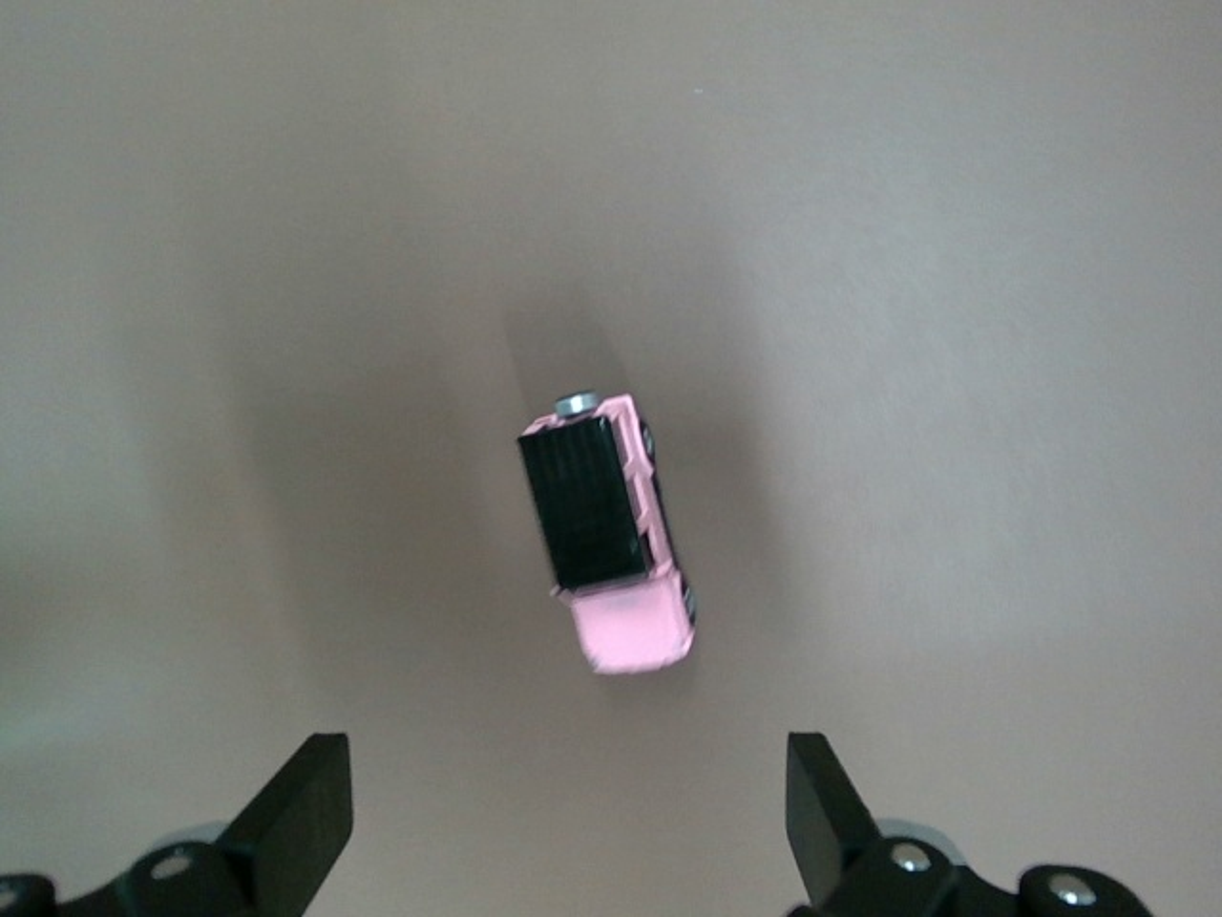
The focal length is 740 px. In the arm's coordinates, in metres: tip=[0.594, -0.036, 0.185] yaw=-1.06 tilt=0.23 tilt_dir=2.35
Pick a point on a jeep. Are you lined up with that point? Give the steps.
Jeep: pixel (602, 535)
Spot straight below the gripper: (666, 573)
Gap right in the picture ~ -0.021 m
Gap up in the picture ~ 0.019 m
Picture right, in the arm's axes = (cos(yaw), sin(yaw)) = (cos(-1.06), sin(-1.06)) = (0.489, -0.872)
Picture up, in the arm's axes = (-sin(yaw), cos(yaw)) = (0.872, 0.489)
Move = gap right * picture right + gap up * picture up = -0.021 * (0.489, -0.872) + 0.019 * (0.872, 0.489) = (0.006, 0.028) m
New position = tip + move = (0.594, -0.036) + (0.006, 0.028) = (0.600, -0.008) m
Distance to move = sqrt(0.006**2 + 0.028**2) = 0.029 m
Lined up (within 0.02 m)? 0.029 >= 0.02, so no
